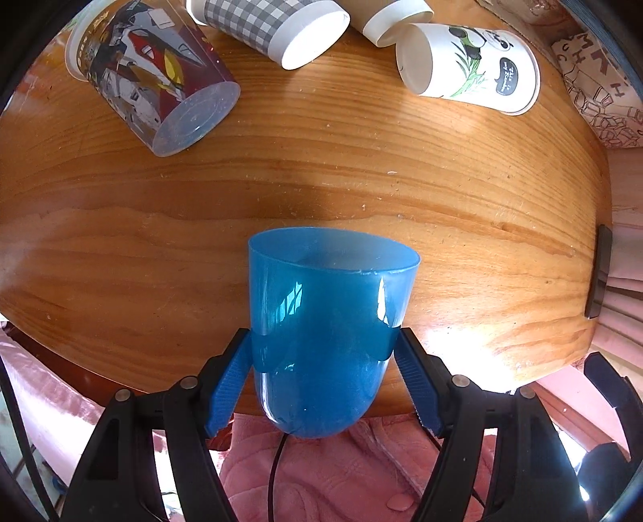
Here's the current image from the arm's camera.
Report the depth value at the point at column 266, row 181. In mm, please. Answer: 127
From this vantage point, how far off is the point at column 514, row 138 in mm? Answer: 140
the depth at the point at column 419, row 384 in mm? Answer: 81
I want to know how far the point at column 142, row 236 is from the camera. In mm, please. Answer: 121
Report the depth value at the point at column 363, row 165. In mm, please. Answer: 132
Kindly provide the distance between the point at column 363, row 165 and the point at column 406, row 410. In mm, please. Answer: 185
For this image, is the point at column 406, row 410 less than 220 millimetres away from the camera? Answer: yes
